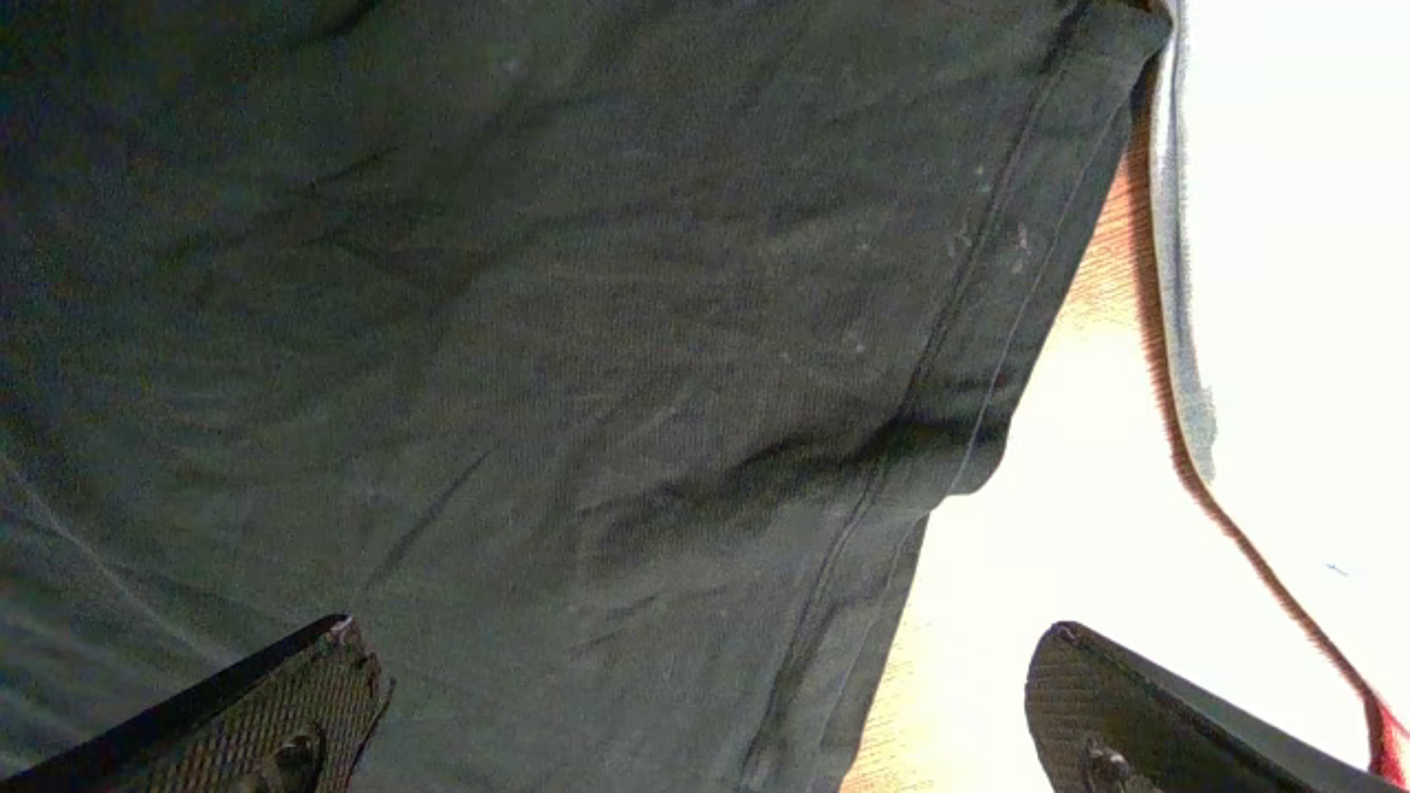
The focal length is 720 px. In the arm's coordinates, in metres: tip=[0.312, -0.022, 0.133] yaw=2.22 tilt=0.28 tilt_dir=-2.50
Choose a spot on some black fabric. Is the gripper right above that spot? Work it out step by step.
Black fabric: at (532, 298)
Spot straight below the gripper: (699, 437)
Offset right in the image ≈ -0.053 m
Offset up in the image ≈ 0.046 m
Image right, in the arm's axes = (cos(yaw), sin(yaw)) = (cos(2.22), sin(2.22)) = (-0.605, 0.797)
Image up, in the arm's axes = (-sin(yaw), cos(yaw)) = (-0.797, -0.605)
Move = offset right × image right + offset up × image up = -0.053 × (-0.605, 0.797) + 0.046 × (-0.797, -0.605) = (-0.005, -0.070) m
Target = tip + move = (0.312, -0.022) + (-0.005, -0.070) = (0.307, -0.092) m
Distance to move = √((-0.005)² + (-0.070)²) = 0.070 m
Lined up (within 0.02 m)? 0.070 ≥ 0.02, so no
